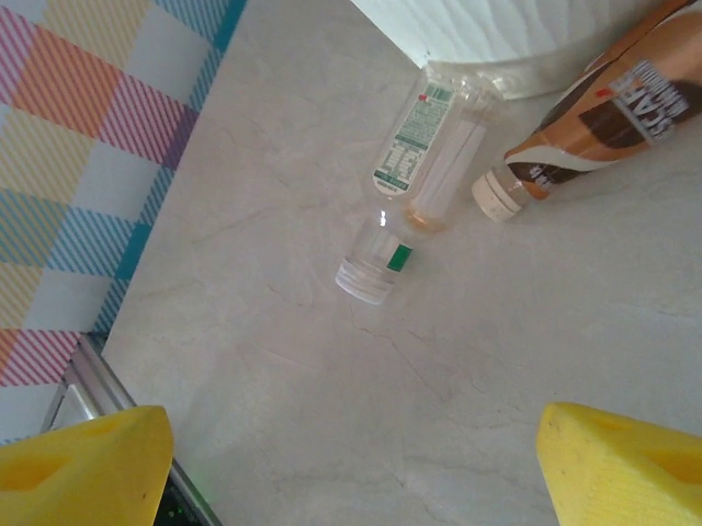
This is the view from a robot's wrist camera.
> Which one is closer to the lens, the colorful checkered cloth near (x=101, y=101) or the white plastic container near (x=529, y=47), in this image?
The white plastic container.
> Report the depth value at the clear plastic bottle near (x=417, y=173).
0.273 m.
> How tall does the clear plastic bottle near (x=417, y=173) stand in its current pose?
0.059 m.
